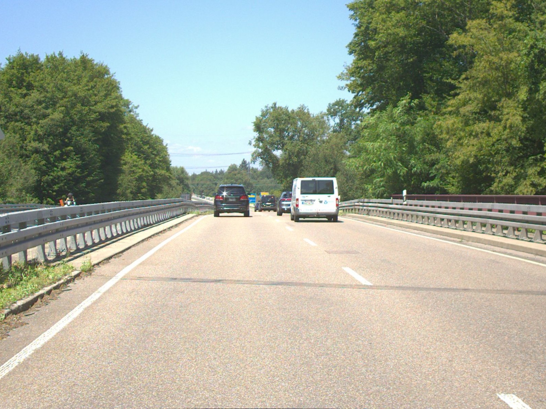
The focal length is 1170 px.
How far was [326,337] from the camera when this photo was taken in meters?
10.8

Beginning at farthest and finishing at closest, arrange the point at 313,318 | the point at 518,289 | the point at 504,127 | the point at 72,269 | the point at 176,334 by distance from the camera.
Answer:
the point at 504,127, the point at 72,269, the point at 518,289, the point at 313,318, the point at 176,334

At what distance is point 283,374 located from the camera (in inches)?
347

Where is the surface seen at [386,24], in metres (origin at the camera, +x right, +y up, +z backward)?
(5.93, 9.30, -60.92)

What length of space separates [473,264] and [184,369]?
1121cm

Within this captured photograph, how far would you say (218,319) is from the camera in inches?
479

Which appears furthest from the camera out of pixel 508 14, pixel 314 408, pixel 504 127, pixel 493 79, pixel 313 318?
pixel 508 14

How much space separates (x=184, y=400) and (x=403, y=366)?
2.14m

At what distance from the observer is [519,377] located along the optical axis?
8661mm

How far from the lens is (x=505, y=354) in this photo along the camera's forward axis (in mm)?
9726

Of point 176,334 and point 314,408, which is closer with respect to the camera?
point 314,408

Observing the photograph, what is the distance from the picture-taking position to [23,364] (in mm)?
9447

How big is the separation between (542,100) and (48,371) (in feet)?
143

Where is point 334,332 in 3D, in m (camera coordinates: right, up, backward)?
(0.58, -1.21, -11.08)

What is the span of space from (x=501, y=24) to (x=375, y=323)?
1711 inches

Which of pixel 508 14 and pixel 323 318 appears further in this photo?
pixel 508 14

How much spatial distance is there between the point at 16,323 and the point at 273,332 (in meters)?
2.69

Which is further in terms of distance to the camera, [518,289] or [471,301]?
[518,289]

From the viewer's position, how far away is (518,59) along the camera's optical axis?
176 feet

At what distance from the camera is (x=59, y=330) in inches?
451

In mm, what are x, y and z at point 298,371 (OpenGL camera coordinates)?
(193, -1255, -8839)

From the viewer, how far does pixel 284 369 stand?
29.7ft

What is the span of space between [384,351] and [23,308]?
15.1 ft
